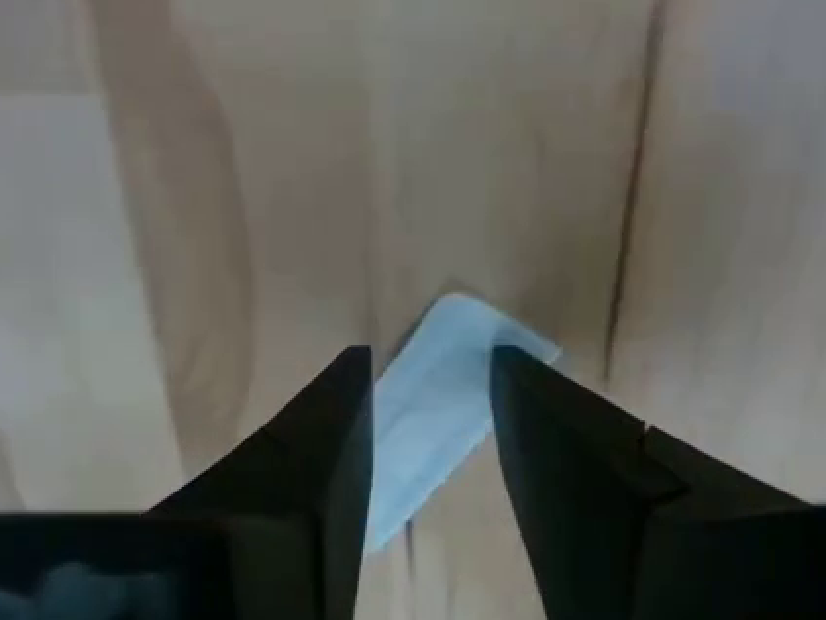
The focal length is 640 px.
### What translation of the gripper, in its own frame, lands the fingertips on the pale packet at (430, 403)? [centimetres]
The end effector reaches the pale packet at (430, 403) with its fingertips after moving 0.3 cm to the left, 0.5 cm down and 0.1 cm forward.

